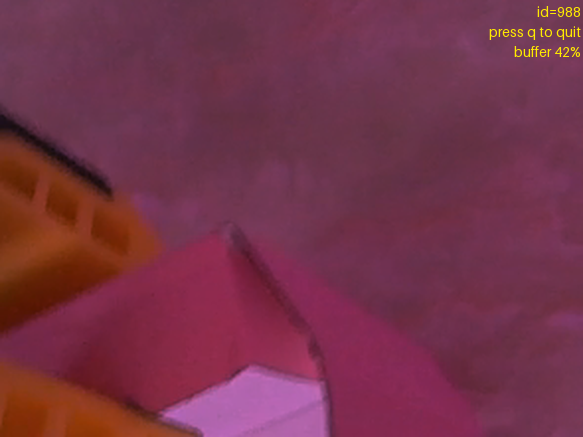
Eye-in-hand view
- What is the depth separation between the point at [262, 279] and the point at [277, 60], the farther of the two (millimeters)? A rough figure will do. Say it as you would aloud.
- One hundred seventy millimetres.
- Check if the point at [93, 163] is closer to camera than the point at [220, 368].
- No.
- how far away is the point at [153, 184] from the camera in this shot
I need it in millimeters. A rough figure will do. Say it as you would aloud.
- Three hundred twenty-four millimetres.
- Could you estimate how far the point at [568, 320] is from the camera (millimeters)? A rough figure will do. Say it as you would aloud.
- Two hundred thirty-three millimetres.
